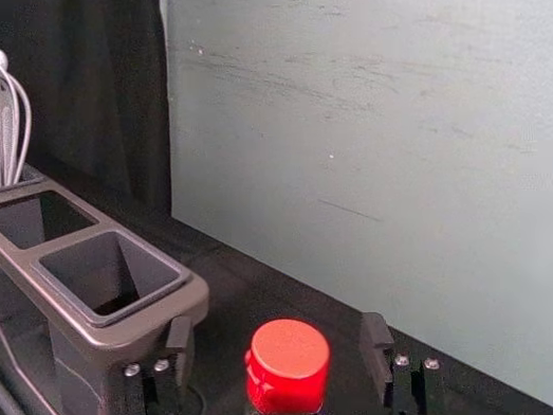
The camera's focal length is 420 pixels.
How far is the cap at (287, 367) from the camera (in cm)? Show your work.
True size: about 3.1 cm
Endpoints: (245, 364), (328, 371)
Size in the image = sqrt((328 - 245)^2 + (371 - 364)^2) = 83 px
Depth = focal length * true size / size in the image = 420 * 3.1 / 83 = 15.7 cm
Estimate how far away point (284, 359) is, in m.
0.148
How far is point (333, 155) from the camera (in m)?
0.745
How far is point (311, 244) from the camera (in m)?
0.832
